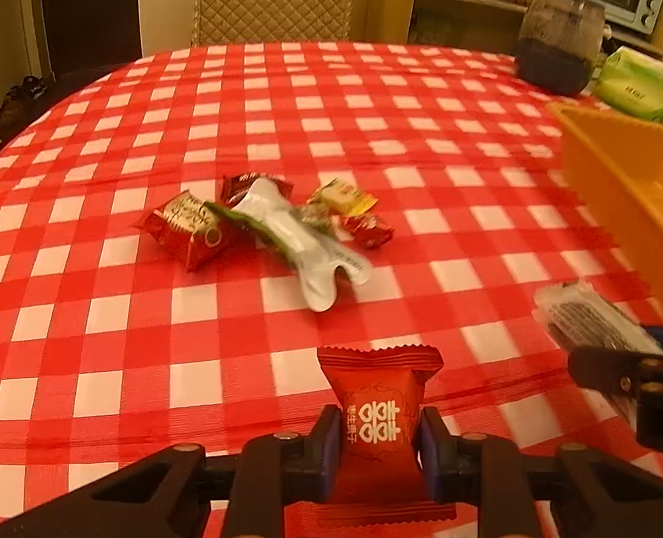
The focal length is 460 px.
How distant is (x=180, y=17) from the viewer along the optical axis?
4.020 ft

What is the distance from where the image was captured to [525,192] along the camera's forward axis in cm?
37.0

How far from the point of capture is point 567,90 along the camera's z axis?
0.58 m

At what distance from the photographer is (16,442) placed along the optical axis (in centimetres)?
18.5

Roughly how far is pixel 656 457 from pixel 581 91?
0.59 meters

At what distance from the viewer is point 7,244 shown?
0.29 metres

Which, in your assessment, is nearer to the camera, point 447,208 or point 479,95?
point 447,208

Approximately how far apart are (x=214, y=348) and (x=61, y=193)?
0.22m

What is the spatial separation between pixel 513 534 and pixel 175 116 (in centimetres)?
47.0

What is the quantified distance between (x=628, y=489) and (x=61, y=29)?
3418 millimetres

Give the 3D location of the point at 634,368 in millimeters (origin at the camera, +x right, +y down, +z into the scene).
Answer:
(111, 35, 139)

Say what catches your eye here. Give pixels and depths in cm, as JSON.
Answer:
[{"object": "red candy packet", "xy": [375, 407], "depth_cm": 13.4}, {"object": "dark jar", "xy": [560, 40], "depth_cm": 53.5}]

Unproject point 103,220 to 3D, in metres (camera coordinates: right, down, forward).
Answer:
(-0.172, -0.039, 0.313)

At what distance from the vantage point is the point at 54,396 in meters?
0.21

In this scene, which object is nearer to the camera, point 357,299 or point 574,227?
point 357,299

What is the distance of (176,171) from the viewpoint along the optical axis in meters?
0.36

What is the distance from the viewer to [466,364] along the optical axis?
0.24 m

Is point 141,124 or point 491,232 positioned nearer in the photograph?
point 491,232
